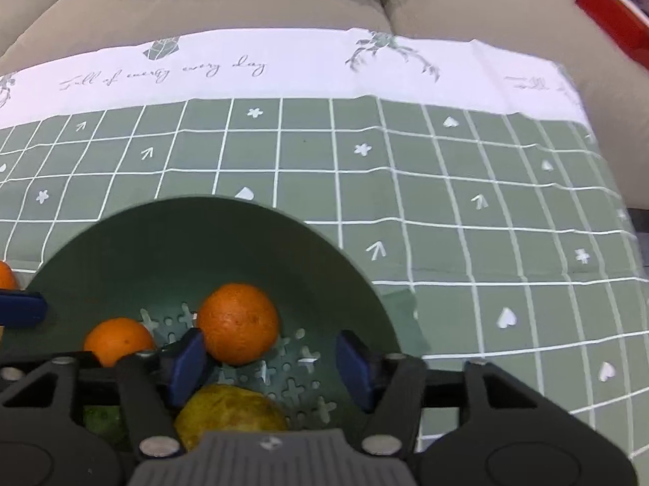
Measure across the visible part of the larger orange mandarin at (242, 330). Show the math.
True size ≈ 4.4 cm
Edge pixels: (216, 289), (259, 358)
Apparent size = sqrt((259 - 216)^2 + (358 - 289)^2) = 81 px
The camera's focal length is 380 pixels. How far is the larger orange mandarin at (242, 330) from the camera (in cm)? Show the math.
Distance from the camera = focal length * true size / apparent size = 380 * 4.4 / 81 = 20.6 cm
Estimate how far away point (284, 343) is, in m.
0.226
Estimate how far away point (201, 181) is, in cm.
29.5
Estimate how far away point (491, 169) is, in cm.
28.7
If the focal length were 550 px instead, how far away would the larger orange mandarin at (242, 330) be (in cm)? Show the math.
Distance from the camera = focal length * true size / apparent size = 550 * 4.4 / 81 = 29.9 cm
